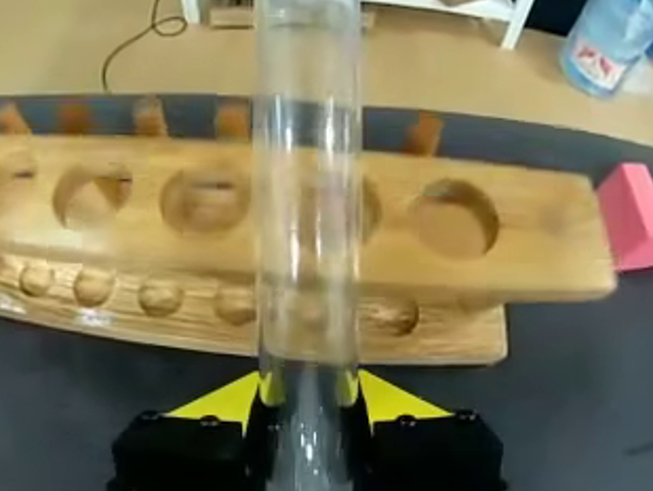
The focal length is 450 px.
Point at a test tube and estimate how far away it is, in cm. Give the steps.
Location: (306, 108)
Endpoints: (258, 307), (357, 307)
Size in pixels = 357 − 258 = 99 px
Physical size ≈ 2.1 cm
Distance = focal length × physical size ÷ size in pixels = 450 × 2.1 ÷ 99 = 9.5 cm
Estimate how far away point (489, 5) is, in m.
1.328
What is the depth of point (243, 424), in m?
0.084
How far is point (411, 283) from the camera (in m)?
0.095
